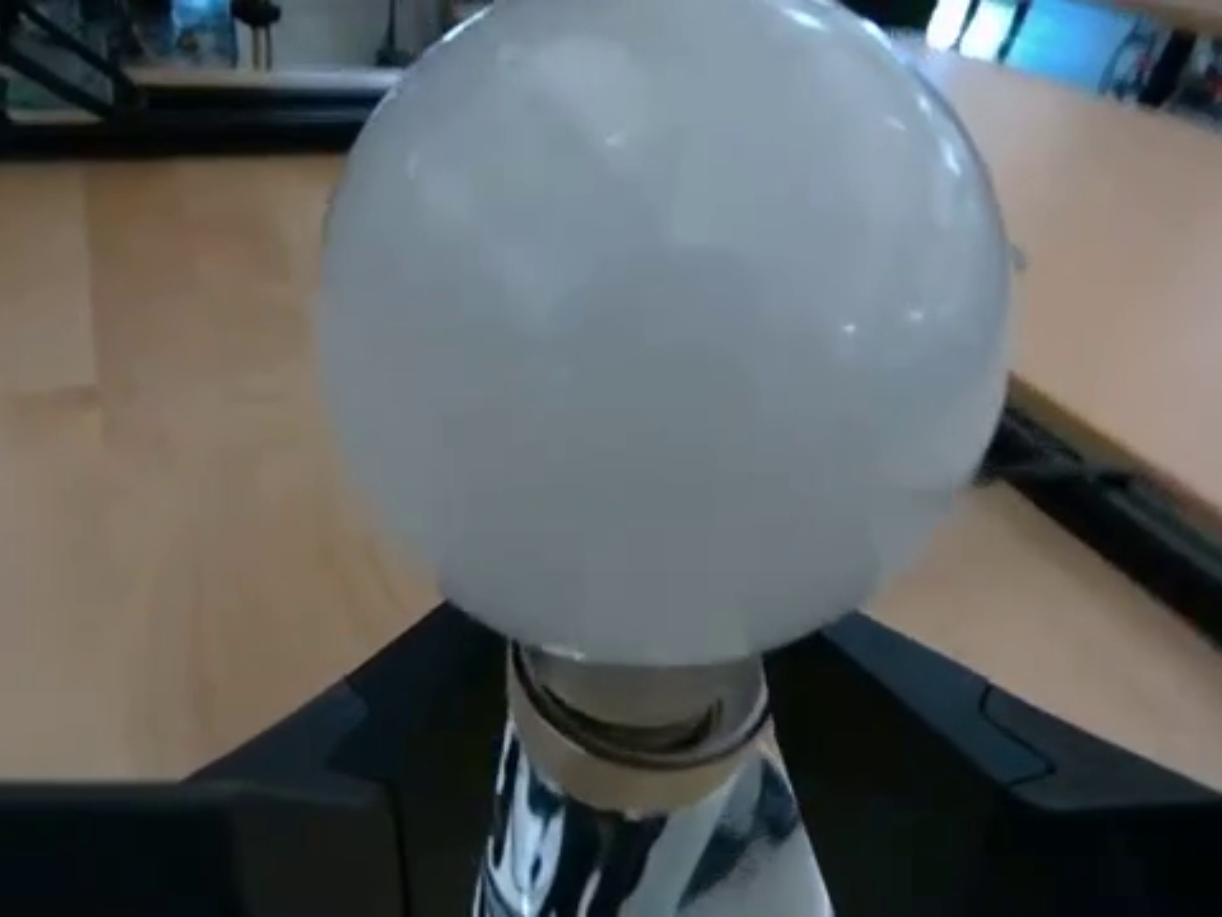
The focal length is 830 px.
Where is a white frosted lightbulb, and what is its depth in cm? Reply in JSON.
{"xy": [660, 332], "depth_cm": 5.7}
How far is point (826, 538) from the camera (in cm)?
6.4
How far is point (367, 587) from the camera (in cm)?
22.8
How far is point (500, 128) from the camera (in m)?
0.06
